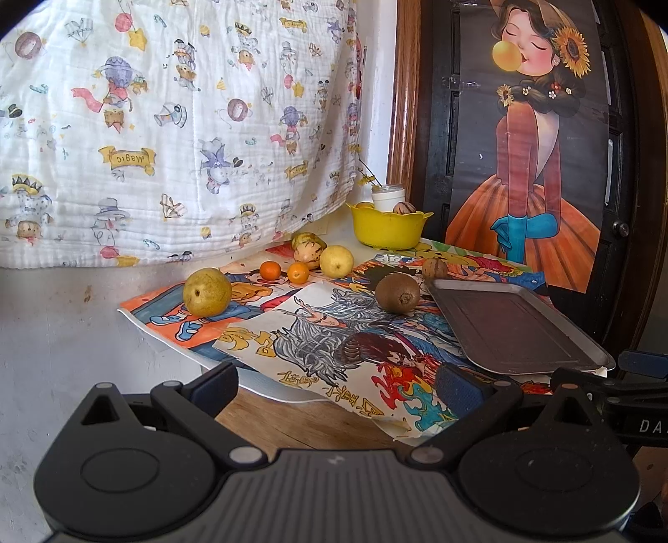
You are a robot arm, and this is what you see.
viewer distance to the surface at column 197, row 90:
29.7 centimetres
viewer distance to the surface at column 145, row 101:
24.6 centimetres
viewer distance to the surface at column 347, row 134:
68.1 centimetres
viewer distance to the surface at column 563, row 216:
84.7 centimetres
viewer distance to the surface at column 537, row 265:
93.6 centimetres
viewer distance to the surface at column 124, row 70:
20.6 centimetres
